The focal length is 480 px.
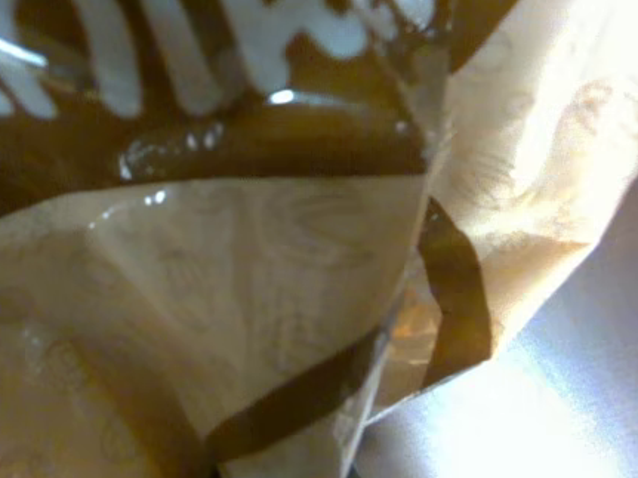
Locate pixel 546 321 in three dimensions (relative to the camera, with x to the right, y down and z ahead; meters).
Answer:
(0.051, 0.019, 0.117)

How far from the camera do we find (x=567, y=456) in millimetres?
132

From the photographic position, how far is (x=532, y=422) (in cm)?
12.7

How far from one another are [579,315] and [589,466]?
0.04m

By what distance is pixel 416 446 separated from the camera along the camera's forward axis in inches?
5.00

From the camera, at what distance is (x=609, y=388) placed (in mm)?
125

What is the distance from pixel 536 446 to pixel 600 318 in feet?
0.12

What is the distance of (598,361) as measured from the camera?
0.401 feet

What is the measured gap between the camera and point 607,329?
11.9 cm

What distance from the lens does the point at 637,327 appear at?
0.12 m

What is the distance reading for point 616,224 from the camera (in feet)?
0.36

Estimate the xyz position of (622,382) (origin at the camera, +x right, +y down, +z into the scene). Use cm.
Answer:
(7.2, 3.4, 12.5)

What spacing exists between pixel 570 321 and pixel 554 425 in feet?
0.10

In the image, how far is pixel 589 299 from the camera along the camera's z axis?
0.381 ft

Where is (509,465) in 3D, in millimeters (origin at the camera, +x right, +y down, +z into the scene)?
(48, 58, 131)
